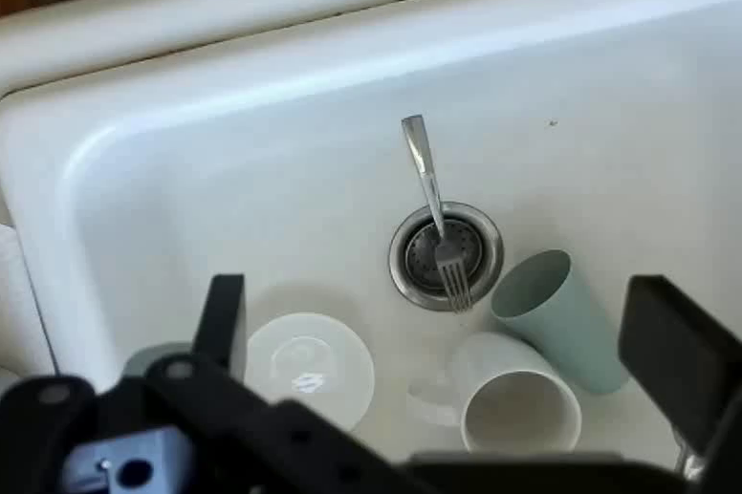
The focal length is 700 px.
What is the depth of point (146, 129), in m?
0.48
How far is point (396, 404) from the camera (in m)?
0.72
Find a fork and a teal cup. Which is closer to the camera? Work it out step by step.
Fork: at (449, 261), depth ≈ 70.5 cm
Teal cup: at (543, 304), depth ≈ 63.3 cm
Comparison: 63.3 < 70.5
Closer to the camera: teal cup
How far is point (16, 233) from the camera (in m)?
0.48
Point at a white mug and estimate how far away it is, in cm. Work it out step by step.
Position in the image: (501, 397)
Edge pixels: (447, 364), (573, 446)
Apparent span = sqrt((573 - 447)^2 + (446 - 364)^2) = 150 px
Real span ≈ 13.4 cm
Distance = focal length * real span / apparent span = 700 * 13.4 / 150 = 62.5 cm
